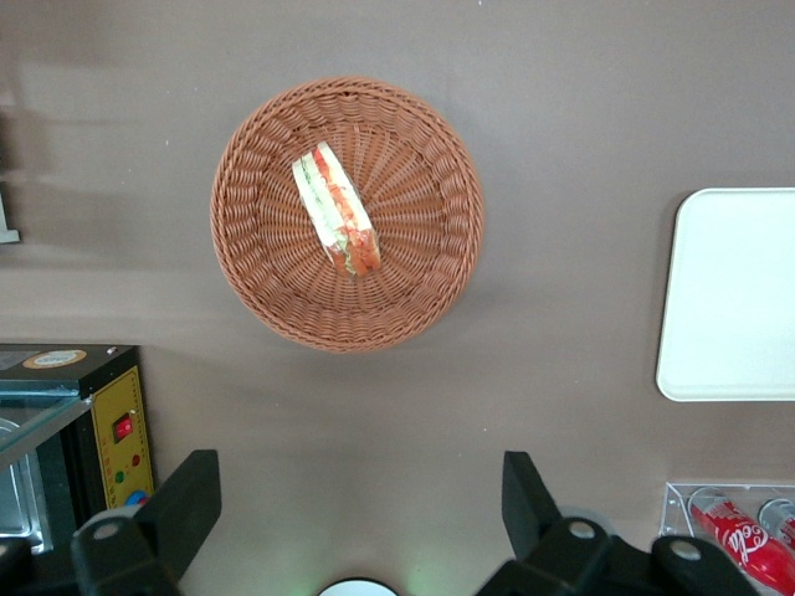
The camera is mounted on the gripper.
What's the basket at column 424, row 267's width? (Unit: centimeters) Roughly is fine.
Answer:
Around 29 centimeters, I'd say.
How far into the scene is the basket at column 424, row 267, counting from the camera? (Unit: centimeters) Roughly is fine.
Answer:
Approximately 57 centimeters.
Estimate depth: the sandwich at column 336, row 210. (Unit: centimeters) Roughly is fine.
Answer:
It's about 46 centimeters away.
